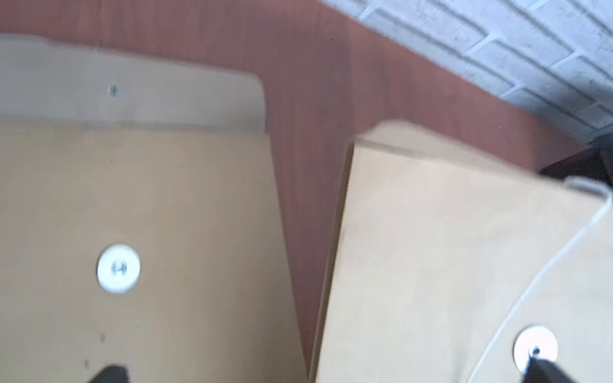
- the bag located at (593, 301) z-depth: 212 millimetres
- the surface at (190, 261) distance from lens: 301 millimetres
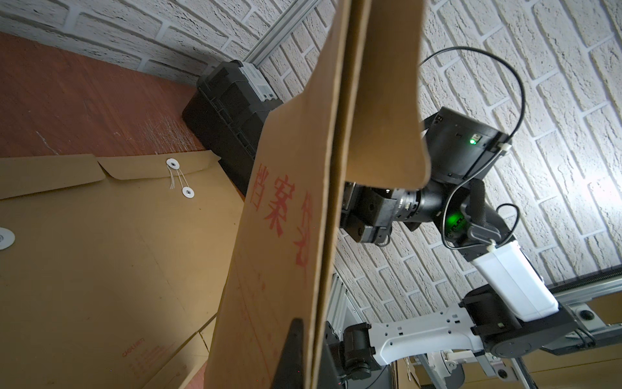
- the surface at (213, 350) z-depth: 180 millimetres
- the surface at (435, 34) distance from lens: 556 millimetres
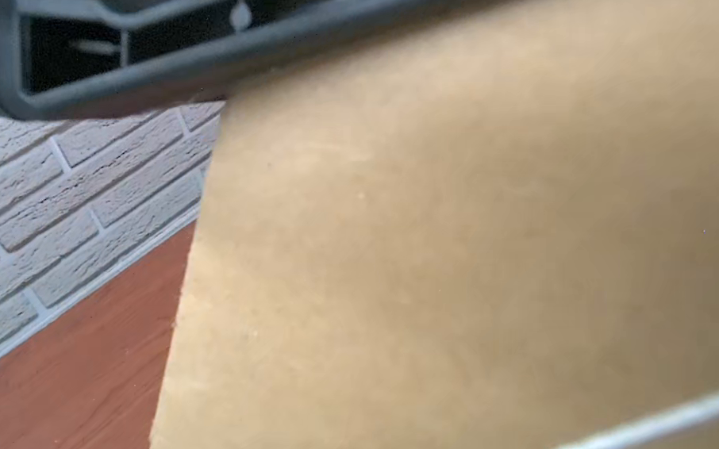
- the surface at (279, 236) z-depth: 89 millimetres
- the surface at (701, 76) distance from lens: 73 millimetres
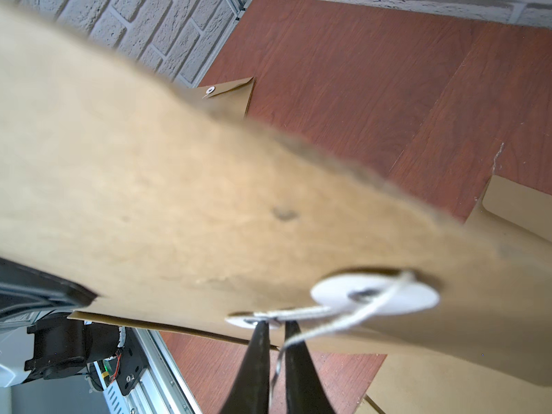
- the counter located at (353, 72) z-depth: 397 millimetres
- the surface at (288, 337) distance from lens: 84 millimetres
